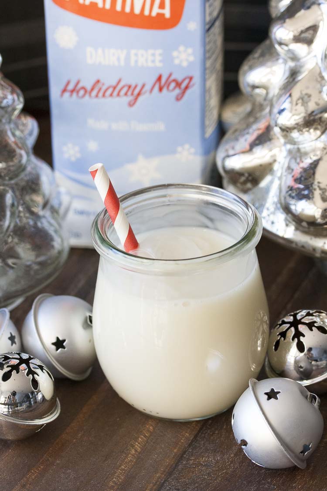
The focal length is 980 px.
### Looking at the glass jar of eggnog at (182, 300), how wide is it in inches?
About 2.8 inches

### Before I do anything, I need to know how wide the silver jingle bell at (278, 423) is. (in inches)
About 1.6 inches

